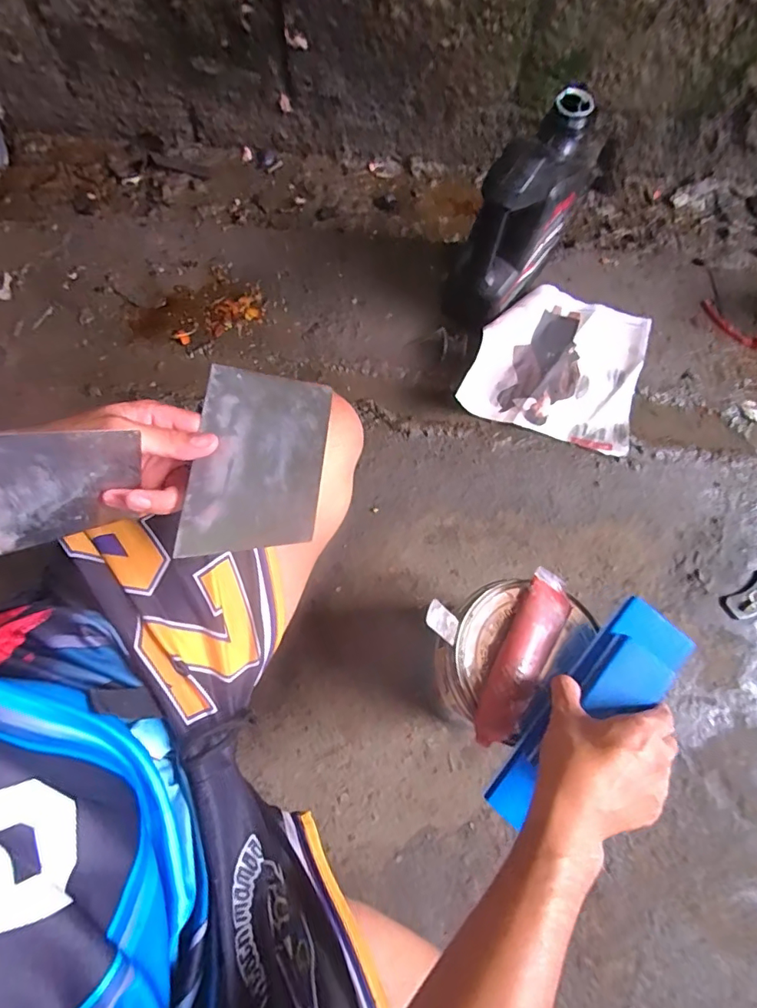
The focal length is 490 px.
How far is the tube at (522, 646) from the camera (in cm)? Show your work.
Endpoints: (556, 576), (482, 746)
Real size ≈ 17.5 cm
Size in pixels = sqrt((556 - 482)^2 + (746 - 576)^2) = 185 px
Distance from the camera = focal length * real size / size in pixels = 490 * 17.5 / 185 = 46.4 cm
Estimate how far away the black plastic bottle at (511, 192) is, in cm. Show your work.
Endpoints: (582, 85), (464, 327)
Real size ≈ 40.0 cm
Size in pixels = sqrt((582 - 464)^2 + (327 - 85)^2) = 269 px
Distance from the camera = focal length * real size / size in pixels = 490 * 40.0 / 269 = 72.9 cm
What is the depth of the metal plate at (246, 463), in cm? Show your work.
Endpoints: (275, 375), (240, 551)
Real size ≈ 12.6 cm
Size in pixels = sqrt((275 - 240)^2 + (551 - 375)^2) = 179 px
Distance from the camera = focal length * real size / size in pixels = 490 * 12.6 / 179 = 34.5 cm
